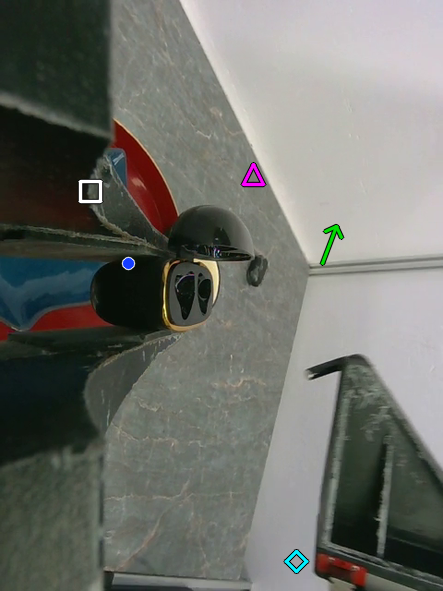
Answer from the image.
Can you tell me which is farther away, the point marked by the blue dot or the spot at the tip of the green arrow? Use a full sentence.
Ranking the point marked by the blue dot and the spot at the tip of the green arrow by depth, the farther comes out as the spot at the tip of the green arrow.
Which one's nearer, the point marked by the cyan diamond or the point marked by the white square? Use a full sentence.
Of the point marked by the cyan diamond and the point marked by the white square, the shallower in depth is the point marked by the white square.
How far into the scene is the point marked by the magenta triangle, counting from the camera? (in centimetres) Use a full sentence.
The camera's distance to the point marked by the magenta triangle comes out to 71.1cm.
